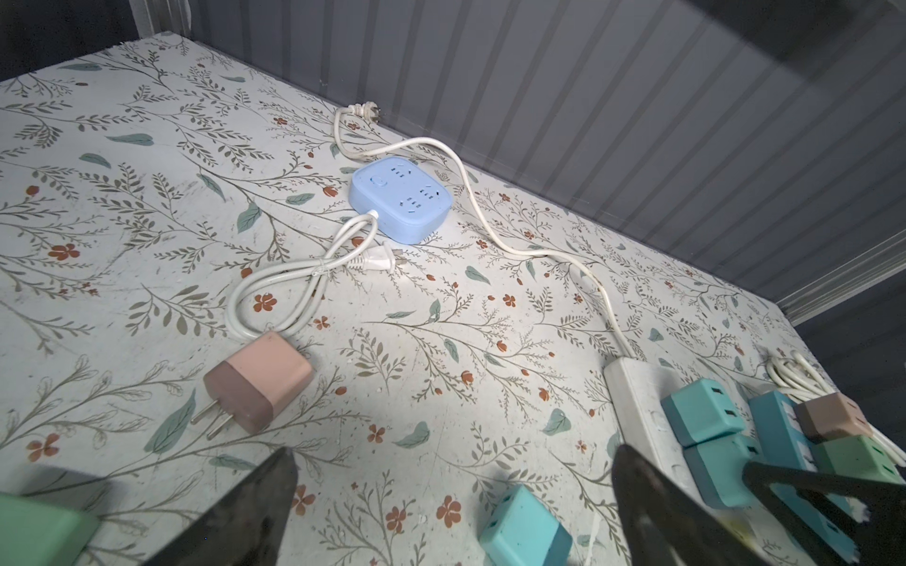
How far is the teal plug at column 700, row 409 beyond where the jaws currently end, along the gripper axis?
Approximately 133mm
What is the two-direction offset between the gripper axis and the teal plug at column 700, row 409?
Right by 212mm, down by 123mm
